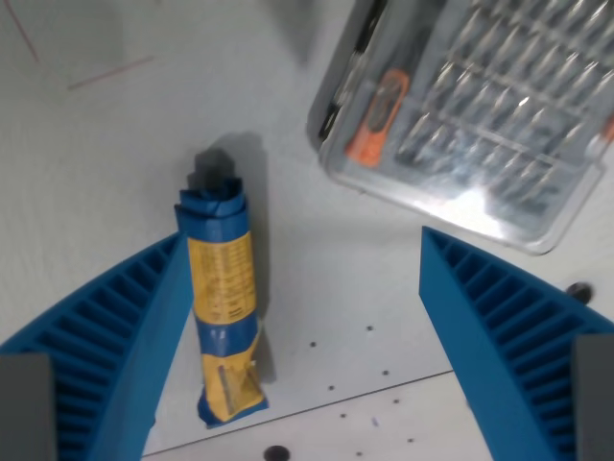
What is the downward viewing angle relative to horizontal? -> 64°
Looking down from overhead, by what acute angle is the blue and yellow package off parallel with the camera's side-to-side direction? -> 88°
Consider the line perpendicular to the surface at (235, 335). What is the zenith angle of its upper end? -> 23°
